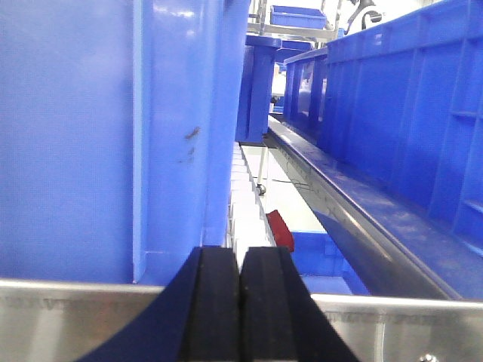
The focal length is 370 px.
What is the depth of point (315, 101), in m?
0.623
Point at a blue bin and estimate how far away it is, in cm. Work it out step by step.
Pixel: (260, 48)
Opposite edges: (251, 142), (264, 37)
Apparent span = √((264 - 251)² + (142 - 37)²) = 106 px
True span ≈ 19.4 cm
Depth = focal length · true span / apparent span = 370 · 19.4 / 106 = 67.7 cm
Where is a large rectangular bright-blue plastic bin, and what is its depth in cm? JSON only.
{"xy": [403, 115], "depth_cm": 33.6}
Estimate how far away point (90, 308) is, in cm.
17.3
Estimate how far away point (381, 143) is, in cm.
37.2
